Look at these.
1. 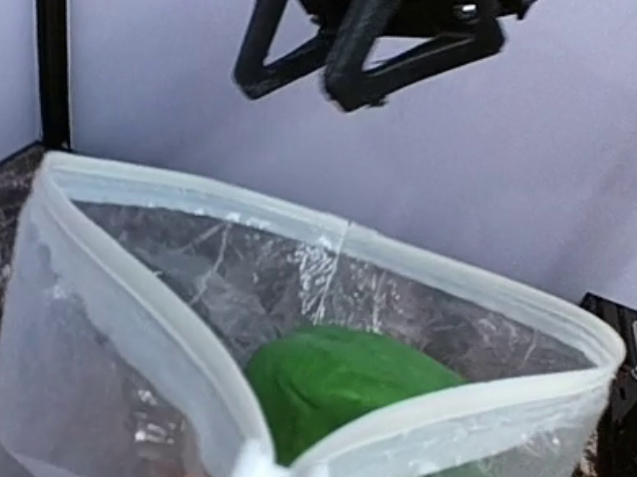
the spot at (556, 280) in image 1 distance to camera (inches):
24.0
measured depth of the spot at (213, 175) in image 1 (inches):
27.0
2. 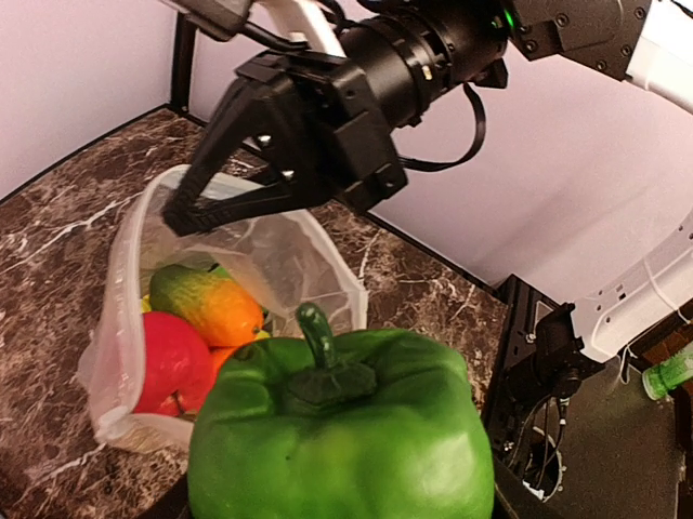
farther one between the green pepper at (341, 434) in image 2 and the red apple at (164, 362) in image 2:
red apple
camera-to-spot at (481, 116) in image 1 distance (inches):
21.8
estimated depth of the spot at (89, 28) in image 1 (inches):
25.1
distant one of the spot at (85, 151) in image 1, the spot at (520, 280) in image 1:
spot at (85, 151) in image 1
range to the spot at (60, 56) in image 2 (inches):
14.8
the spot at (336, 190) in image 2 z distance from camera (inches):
6.4
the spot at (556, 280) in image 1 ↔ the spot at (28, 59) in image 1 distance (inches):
27.7
